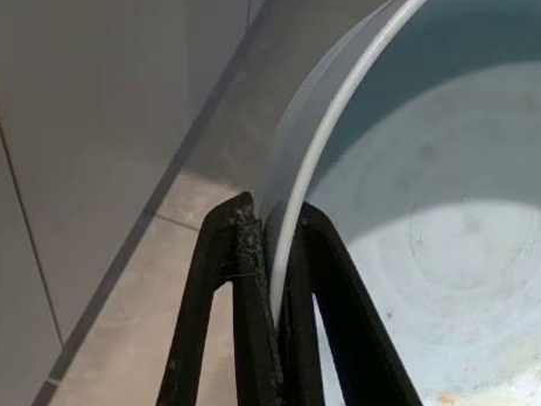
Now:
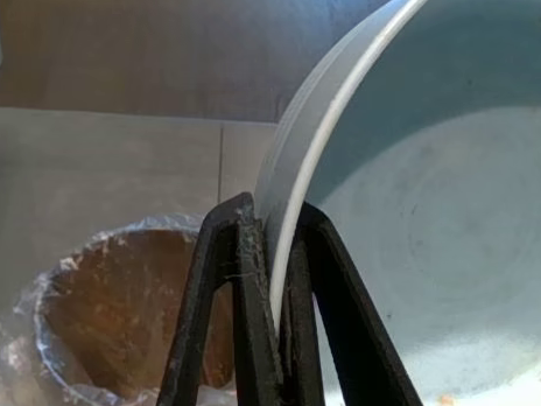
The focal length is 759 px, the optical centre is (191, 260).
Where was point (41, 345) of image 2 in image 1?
hidden
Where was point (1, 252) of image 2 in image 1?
[286, 83]
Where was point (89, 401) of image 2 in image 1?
hidden
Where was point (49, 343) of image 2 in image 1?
hidden
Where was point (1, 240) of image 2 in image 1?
[288, 72]
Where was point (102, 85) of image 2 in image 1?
out of view
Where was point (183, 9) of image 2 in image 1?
out of view
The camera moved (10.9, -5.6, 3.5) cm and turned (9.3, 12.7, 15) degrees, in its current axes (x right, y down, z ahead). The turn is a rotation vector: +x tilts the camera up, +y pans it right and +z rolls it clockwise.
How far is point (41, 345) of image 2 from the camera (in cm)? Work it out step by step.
Match in image 1: hidden, so can't triangulate
Depth by eye ~ 58.8 cm
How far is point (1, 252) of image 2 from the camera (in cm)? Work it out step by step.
Match in image 1: (286, 83)
Lens distortion: small
With the camera's turn undone = (286, 83) rotated by (-9.3, -12.7, -15) degrees = (86, 212)
Shift in x = 86 - 1 = 85 px
Pixels from centre = 86 - 191 = -105 px
Depth = (focal length * move right - pixels from centre * move ahead) / shift = (759 * 10.9 - (-105) * 3.5) / 85 = (8273.1 - (-367.5)) / 85 = 8640.6 / 85 = 101.7 cm
